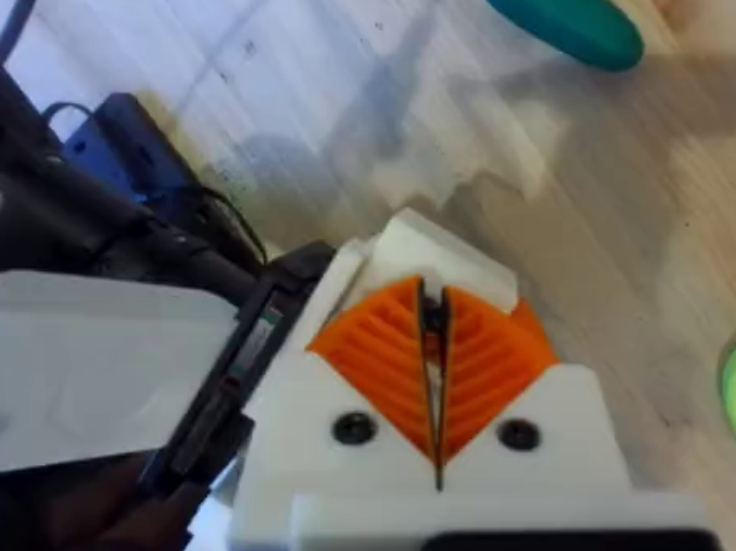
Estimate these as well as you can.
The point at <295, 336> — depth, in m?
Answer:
0.199
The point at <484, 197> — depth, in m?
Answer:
0.355
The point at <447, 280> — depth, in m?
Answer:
0.208
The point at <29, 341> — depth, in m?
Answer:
0.159
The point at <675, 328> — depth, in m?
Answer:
0.339
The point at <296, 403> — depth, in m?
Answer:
0.146
